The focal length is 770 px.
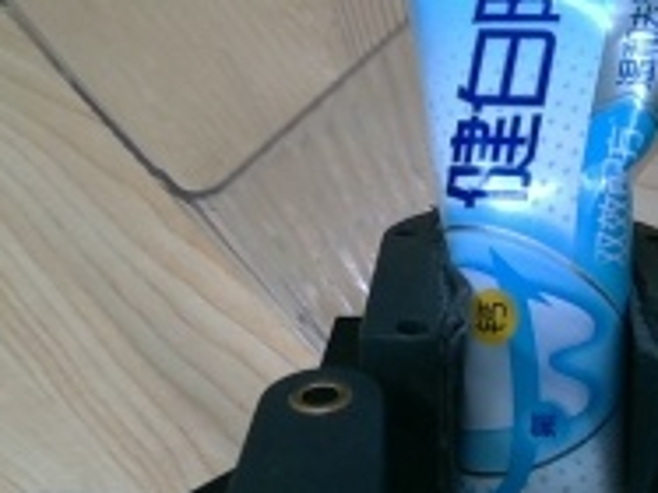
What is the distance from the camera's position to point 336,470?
0.063m

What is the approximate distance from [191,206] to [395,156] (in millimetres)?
45

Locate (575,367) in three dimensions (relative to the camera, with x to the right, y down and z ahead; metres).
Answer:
(0.027, 0.014, 0.082)

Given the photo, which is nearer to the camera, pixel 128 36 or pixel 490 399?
pixel 490 399

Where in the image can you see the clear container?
(230,44)

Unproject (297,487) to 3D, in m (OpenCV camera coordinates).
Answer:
(-0.002, 0.019, 0.062)

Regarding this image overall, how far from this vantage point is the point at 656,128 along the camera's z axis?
0.080 metres

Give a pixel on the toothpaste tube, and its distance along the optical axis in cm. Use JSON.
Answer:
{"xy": [599, 61], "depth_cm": 8.1}

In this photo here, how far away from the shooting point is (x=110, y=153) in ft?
1.052

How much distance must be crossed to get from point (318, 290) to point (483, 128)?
0.105m

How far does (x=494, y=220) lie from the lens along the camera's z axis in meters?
0.084

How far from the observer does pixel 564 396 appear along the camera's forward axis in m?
0.083

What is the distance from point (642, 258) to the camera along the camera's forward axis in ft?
0.290

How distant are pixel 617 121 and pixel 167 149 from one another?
0.640 ft

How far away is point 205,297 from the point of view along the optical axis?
0.880 feet

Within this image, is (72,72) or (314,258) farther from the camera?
(72,72)

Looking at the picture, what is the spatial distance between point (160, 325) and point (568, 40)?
208 mm

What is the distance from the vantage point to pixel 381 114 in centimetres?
15.4

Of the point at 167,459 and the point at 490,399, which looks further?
the point at 167,459
